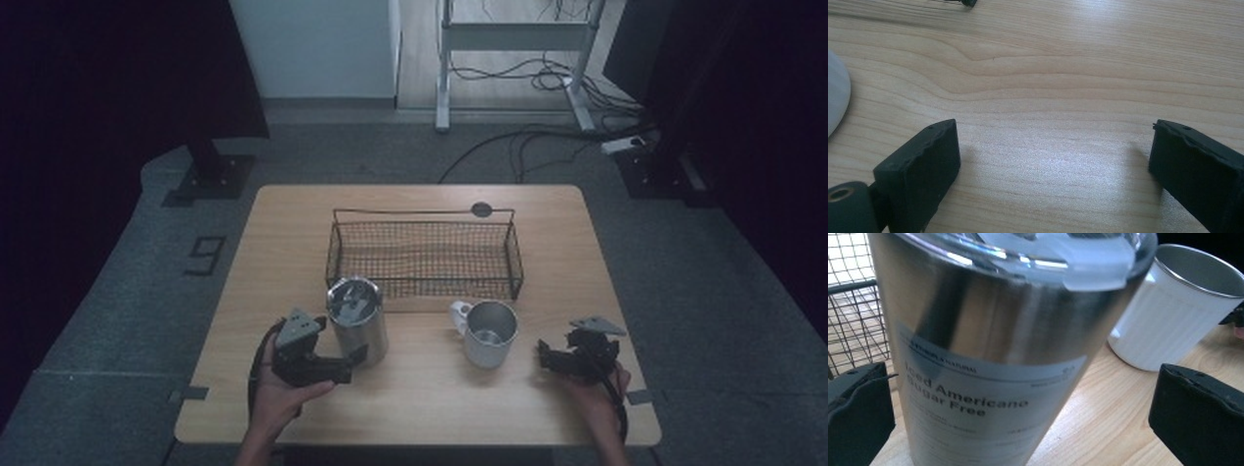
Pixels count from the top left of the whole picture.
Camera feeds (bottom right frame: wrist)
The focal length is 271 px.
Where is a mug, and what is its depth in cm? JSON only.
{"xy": [1175, 315], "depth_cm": 23.4}
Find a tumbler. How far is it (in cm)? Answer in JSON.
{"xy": [989, 352], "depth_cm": 7.2}
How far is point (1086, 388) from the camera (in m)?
0.26
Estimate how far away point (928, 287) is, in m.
0.06
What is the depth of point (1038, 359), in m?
0.08
